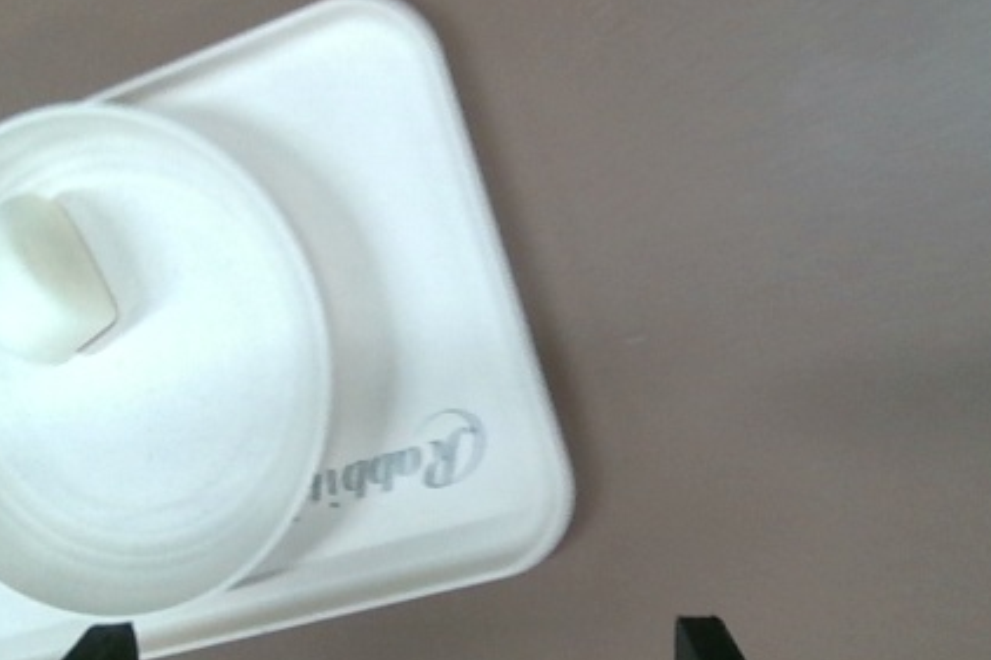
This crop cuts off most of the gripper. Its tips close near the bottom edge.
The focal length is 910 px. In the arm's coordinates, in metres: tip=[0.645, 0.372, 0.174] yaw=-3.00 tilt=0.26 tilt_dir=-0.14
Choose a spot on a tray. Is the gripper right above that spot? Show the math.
Tray: pixel (475, 442)
Spot straight below the gripper: (552, 449)
Gap right in the picture ≈ -0.028 m
Gap up in the picture ≈ 0.002 m
Picture right, in the arm's axes = (cos(yaw), sin(yaw)) = (cos(-3.00), sin(-3.00)) = (-0.990, -0.141)
Picture up, in the arm's axes = (-sin(yaw), cos(yaw)) = (0.141, -0.990)
Move = gap right × picture right + gap up × picture up = -0.028 × (-0.990, -0.141) + 0.002 × (0.141, -0.990) = (0.028, 0.002) m
Target = tip + move = (0.645, 0.372) + (0.028, 0.002) = (0.673, 0.374) m
Length of the move = √(0.028² + 0.002²) = 0.028 m
Lined up (within 0.02 m)? 0.028 ≥ 0.02, so no
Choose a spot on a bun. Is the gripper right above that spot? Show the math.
Bun: pixel (36, 278)
Spot straight below the gripper: (552, 449)
Gap right in the picture ≈ -0.181 m
Gap up in the picture ≈ 0.064 m
Picture right, in the arm's axes = (cos(yaw), sin(yaw)) = (cos(-3.00), sin(-3.00)) = (-0.990, -0.141)
Picture up, in the arm's axes = (-sin(yaw), cos(yaw)) = (0.141, -0.990)
Move = gap right × picture right + gap up × picture up = -0.181 × (-0.990, -0.141) + 0.064 × (0.141, -0.990) = (0.188, -0.038) m
Target = tip + move = (0.645, 0.372) + (0.188, -0.038) = (0.833, 0.334) m
Length of the move = √(0.188² + (-0.038)²) = 0.192 m
Lined up (within 0.02 m)? 0.192 ≥ 0.02, so no
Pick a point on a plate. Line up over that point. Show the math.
Plate: pixel (160, 442)
Spot straight below the gripper: (552, 449)
Gap right in the picture ≈ -0.157 m
Gap up in the picture ≈ -0.003 m
Picture right, in the arm's axes = (cos(yaw), sin(yaw)) = (cos(-3.00), sin(-3.00)) = (-0.990, -0.141)
Picture up, in the arm's axes = (-sin(yaw), cos(yaw)) = (0.141, -0.990)
Move = gap right × picture right + gap up × picture up = -0.157 × (-0.990, -0.141) + (-0.003) × (0.141, -0.990) = (0.155, 0.025) m
Target = tip + move = (0.645, 0.372) + (0.155, 0.025) = (0.800, 0.397) m
Length of the move = √(0.155² + 0.025²) = 0.157 m
Already lined up (within 0.02 m)? 0.157 ≥ 0.02, so no
